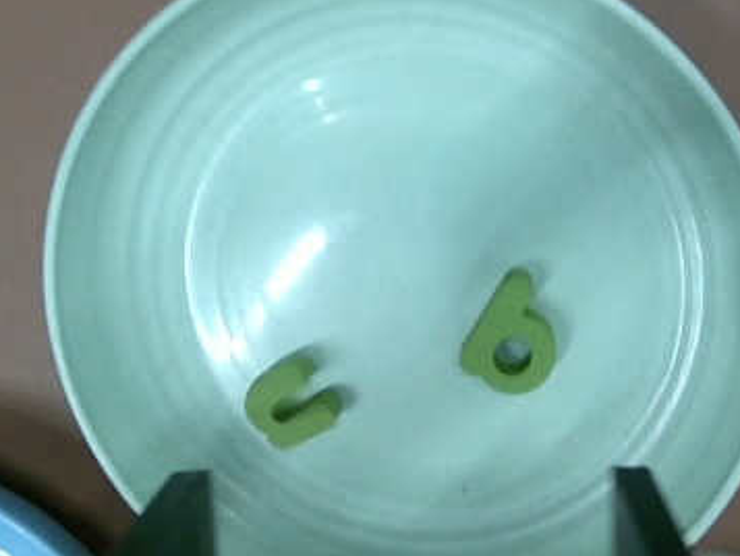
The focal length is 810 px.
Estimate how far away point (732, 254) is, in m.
0.204
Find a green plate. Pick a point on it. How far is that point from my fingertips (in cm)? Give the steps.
Where the fingertips would meet: pixel (414, 488), depth: about 16.4 cm
Green plate: pixel (372, 121), depth: about 22.4 cm
Forward = object depth - fingertip depth = 22.4 - 16.4 = 6.0 cm
Right of the fingertips: about -1.6 cm
Down from the fingertips: about -8.1 cm
Straight-line distance = sqrt(forward^2 + right^2 + down^2) = sqrt(6.0^2 + (-1.6)^2 + (-8.1)^2) = 10.2 cm
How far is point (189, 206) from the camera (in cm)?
23.3
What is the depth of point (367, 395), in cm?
24.0
